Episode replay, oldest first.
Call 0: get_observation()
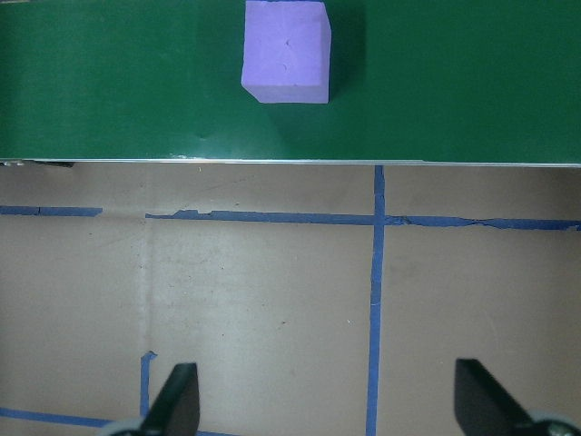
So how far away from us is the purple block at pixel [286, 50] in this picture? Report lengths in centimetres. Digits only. 30.0
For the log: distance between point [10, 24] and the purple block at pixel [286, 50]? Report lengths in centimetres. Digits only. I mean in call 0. 28.9
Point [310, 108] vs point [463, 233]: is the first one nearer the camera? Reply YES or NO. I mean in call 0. YES
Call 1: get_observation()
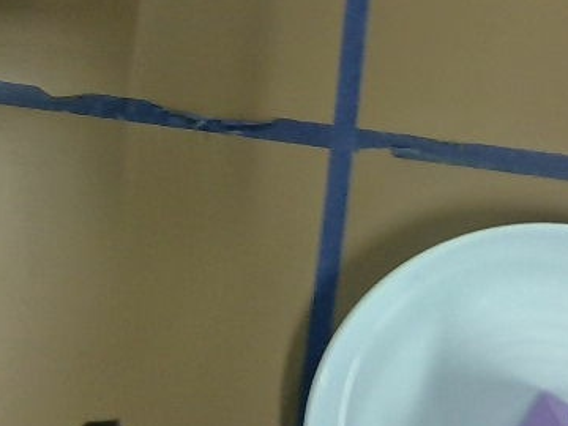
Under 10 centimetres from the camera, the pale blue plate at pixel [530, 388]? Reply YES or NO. NO
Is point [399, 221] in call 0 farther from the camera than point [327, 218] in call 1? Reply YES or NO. YES
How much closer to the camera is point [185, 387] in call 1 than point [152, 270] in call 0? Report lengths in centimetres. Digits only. 13.9
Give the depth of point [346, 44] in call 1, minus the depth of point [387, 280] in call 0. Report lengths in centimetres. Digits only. -12.1
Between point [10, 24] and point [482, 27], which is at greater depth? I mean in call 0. point [10, 24]
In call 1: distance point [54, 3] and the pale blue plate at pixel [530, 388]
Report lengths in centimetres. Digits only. 26.3
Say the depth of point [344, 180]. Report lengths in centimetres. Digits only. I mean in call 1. 30.9
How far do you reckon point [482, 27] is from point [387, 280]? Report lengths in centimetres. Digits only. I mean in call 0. 24.0
